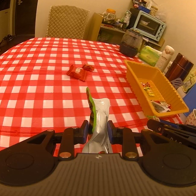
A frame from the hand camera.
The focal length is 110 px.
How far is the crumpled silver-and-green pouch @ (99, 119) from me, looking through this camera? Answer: 142 mm
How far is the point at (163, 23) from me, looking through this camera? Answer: 1017 mm
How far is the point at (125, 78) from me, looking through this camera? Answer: 455 mm
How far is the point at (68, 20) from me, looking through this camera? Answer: 955 mm
